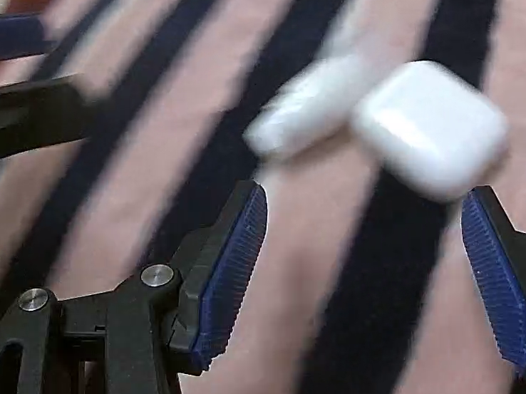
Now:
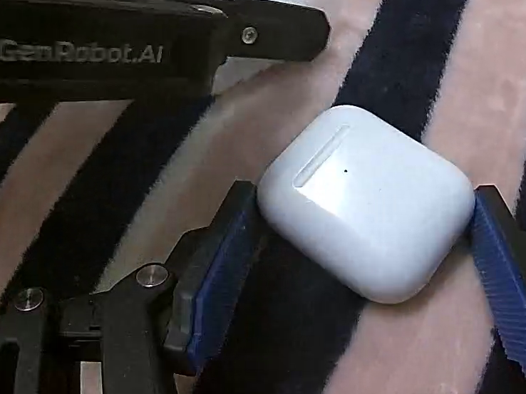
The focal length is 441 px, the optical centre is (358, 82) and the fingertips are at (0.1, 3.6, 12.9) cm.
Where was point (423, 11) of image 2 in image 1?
[451, 60]
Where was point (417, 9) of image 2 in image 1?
[446, 58]
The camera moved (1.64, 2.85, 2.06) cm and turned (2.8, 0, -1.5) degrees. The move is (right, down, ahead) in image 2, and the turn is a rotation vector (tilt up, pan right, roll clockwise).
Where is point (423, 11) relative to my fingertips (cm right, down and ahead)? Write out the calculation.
Match in image 1: (451, 60)
Lens distortion: small
Corrected for the turn = (451, 60) rotated by (-2.8, 0, 1.5) degrees = (451, 84)
Parallax in y = 84 - 11 = 73 px
Pixels from centre = 84 - 82 = 2 px
Depth = (focal length * move down - pixels from centre * move ahead) / parallax = (441 * 2.85 - 2 * 2.06) / 73 = (1256.85 - 4.12) / 73 = 1252.73 / 73 = 17.2 cm
Right of the camera = (x - centre x) * depth / focal length = (423 - 358) * 17.2 / 441 = 2.5 cm
Down from the camera = (y - centre y) * depth / focal length = (11 - 82) * 17.2 / 441 = -2.8 cm
Offset = (right, down, depth) - fingertips = (2.5, -2.8, 17.2) - (0.1, 3.6, 12.9) = (2.4, -6.4, 4.3) cm
Between the fingers? no
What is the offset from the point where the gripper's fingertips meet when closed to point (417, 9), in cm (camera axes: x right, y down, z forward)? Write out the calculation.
Match in image 1: (446, 58)
Lens distortion: small
Corrected for the turn = (446, 58) rotated by (-2.8, 0, 1.5) degrees = (446, 82)
Parallax in y = 82 - 9 = 73 px
Pixels from centre = 82 - 82 = 0 px
Depth = (focal length * move down - pixels from centre * move ahead) / parallax = (441 * 2.85 - 0 * 2.06) / 73 = (1256.85 - 0) / 73 = 1256.85 / 73 = 17.2 cm
Right of the camera = (x - centre x) * depth / focal length = (417 - 358) * 17.2 / 441 = 2.3 cm
Down from the camera = (y - centre y) * depth / focal length = (9 - 82) * 17.2 / 441 = -2.8 cm
Offset = (right, down, depth) - fingertips = (2.3, -2.8, 17.2) - (0.1, 3.6, 12.9) = (2.2, -6.4, 4.3) cm
Between the fingers? no
